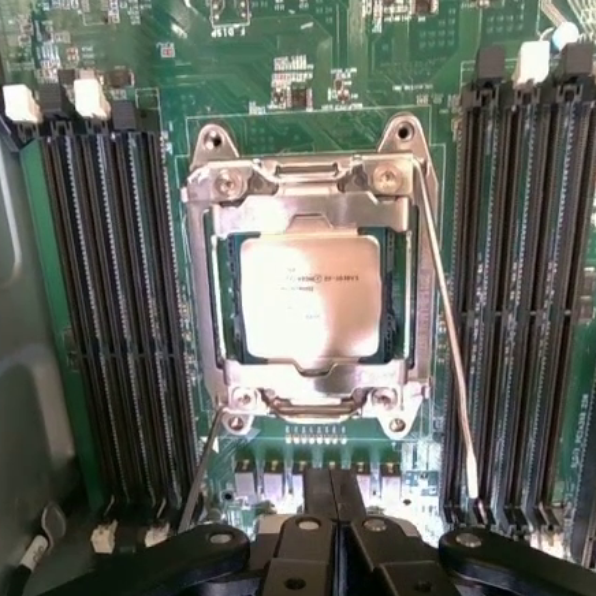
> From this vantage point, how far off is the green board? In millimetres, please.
approximately 155 millimetres
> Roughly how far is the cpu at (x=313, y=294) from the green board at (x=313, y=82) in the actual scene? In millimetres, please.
approximately 62 millimetres
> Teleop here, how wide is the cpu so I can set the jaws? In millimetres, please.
approximately 44 millimetres
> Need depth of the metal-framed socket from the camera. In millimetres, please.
approximately 175 millimetres
